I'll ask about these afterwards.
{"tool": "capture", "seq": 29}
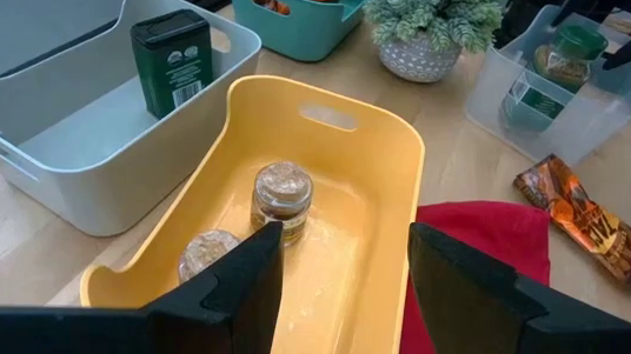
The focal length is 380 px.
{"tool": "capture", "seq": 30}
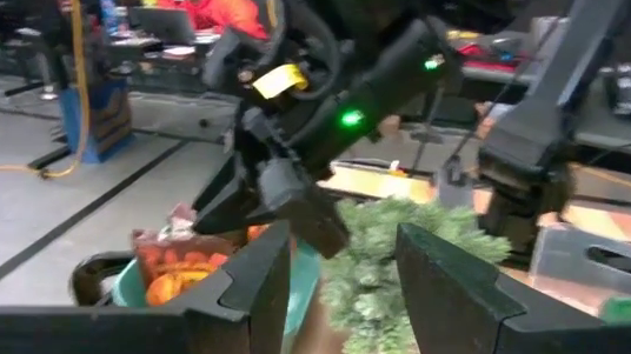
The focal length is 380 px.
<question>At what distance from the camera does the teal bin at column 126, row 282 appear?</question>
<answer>~0.286m.</answer>
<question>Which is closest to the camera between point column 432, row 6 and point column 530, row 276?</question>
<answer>Point column 432, row 6.</answer>
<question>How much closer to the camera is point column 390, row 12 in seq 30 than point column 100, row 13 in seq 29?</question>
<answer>1.749m.</answer>
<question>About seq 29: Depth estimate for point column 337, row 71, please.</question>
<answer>~0.442m.</answer>
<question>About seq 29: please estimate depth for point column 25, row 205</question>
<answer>~0.268m.</answer>
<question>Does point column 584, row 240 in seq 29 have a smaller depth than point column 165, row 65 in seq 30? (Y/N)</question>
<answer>Y.</answer>
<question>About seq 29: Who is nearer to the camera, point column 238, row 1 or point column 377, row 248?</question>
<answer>Point column 377, row 248.</answer>
